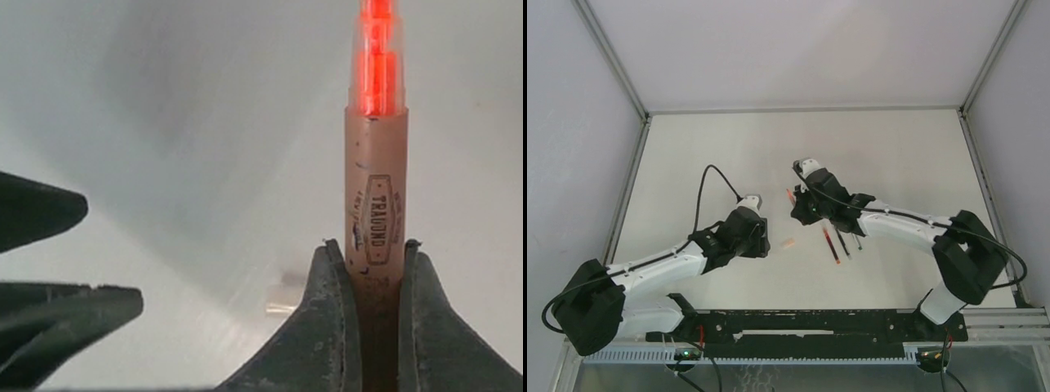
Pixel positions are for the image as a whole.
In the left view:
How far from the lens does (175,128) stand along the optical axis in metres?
0.278

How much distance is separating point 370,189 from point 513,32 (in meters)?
0.137

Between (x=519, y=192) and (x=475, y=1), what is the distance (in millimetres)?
70

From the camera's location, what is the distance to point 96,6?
29.4 cm

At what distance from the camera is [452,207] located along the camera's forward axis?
0.228m

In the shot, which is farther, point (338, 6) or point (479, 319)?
point (338, 6)

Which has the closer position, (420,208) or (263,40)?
(420,208)

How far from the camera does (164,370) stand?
284 mm

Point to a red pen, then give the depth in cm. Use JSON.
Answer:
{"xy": [376, 110], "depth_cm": 10.7}

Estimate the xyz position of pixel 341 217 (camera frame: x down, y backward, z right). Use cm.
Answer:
(0.8, -24.7, 3.1)

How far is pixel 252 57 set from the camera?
0.858 ft

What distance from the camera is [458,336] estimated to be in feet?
0.295

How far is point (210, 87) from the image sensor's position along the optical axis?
27.0 cm

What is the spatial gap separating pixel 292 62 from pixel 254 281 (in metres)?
0.087

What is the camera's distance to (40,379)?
0.732 feet

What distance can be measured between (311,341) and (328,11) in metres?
0.181

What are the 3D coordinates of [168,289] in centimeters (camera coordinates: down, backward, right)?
(3.8, -28.2, -3.7)

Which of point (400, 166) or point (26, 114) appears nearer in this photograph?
point (400, 166)
